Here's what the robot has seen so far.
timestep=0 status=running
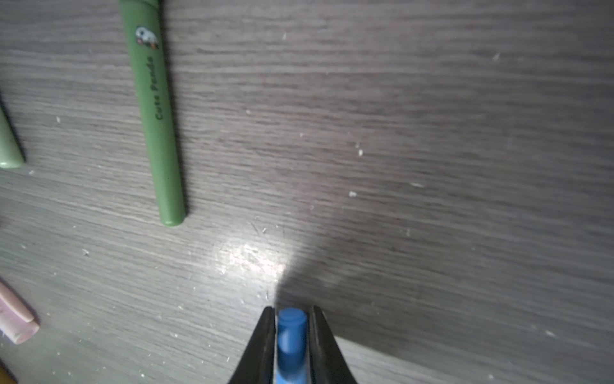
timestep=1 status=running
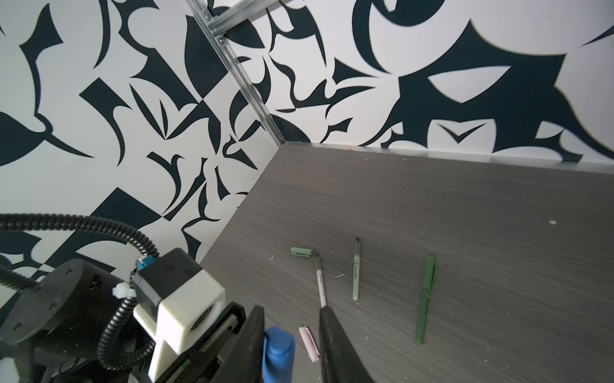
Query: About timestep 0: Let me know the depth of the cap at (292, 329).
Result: Somewhere near 8.4 centimetres.
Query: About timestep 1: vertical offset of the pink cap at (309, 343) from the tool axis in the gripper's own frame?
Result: Approximately 32.6 centimetres down.
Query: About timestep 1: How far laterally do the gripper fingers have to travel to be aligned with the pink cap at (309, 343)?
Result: 3.4 centimetres to the right, approximately.
